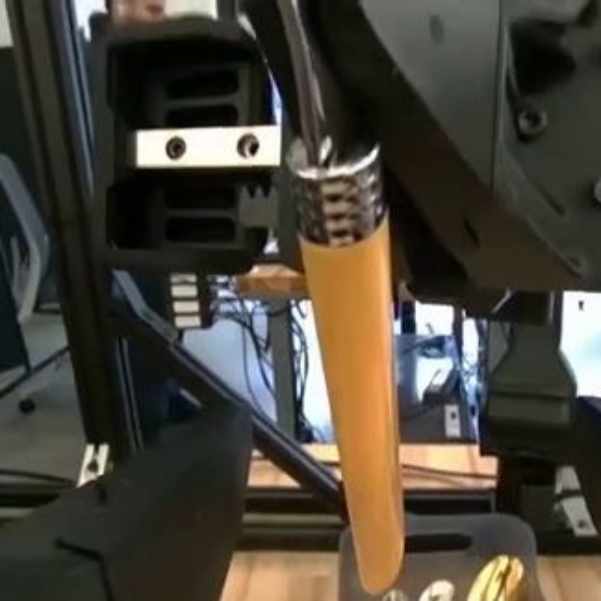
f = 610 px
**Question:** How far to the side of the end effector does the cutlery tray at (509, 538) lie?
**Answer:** Right: 0.095 metres.

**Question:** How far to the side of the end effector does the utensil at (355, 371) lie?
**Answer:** Left: 0.012 metres.

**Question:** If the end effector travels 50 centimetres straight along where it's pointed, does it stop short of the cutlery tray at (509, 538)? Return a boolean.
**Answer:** False

